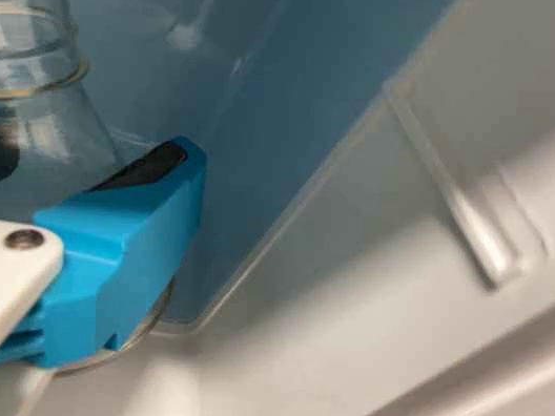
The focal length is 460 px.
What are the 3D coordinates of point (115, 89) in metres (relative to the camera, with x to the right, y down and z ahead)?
(-0.095, -0.069, 0.264)

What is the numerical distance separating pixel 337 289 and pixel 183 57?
0.175 m

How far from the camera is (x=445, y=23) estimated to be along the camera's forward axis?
12.7cm

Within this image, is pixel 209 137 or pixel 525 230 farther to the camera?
pixel 209 137

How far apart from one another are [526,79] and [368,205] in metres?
0.052

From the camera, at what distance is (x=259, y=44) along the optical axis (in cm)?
25.2

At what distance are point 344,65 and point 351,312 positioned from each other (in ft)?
0.297

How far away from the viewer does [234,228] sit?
22.1 centimetres

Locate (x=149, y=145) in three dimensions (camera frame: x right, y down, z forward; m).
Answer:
(-0.083, -0.041, 0.294)

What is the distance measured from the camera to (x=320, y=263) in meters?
0.152

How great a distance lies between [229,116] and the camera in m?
0.272

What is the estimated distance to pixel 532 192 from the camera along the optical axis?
94 mm

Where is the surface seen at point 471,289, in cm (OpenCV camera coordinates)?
(4.1, 1.7, 10.0)

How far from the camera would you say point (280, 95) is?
21.5 cm

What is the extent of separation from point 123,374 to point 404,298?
0.457 ft

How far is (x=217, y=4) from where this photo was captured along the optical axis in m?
0.237

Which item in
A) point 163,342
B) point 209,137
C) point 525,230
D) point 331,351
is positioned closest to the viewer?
point 525,230

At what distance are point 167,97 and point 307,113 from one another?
0.120 meters

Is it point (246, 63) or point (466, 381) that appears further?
point (246, 63)

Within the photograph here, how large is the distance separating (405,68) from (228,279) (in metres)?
0.120

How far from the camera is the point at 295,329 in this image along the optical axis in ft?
0.508

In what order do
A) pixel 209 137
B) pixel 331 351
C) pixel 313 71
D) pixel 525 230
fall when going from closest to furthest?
pixel 525 230
pixel 331 351
pixel 313 71
pixel 209 137

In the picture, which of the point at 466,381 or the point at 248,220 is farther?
the point at 248,220
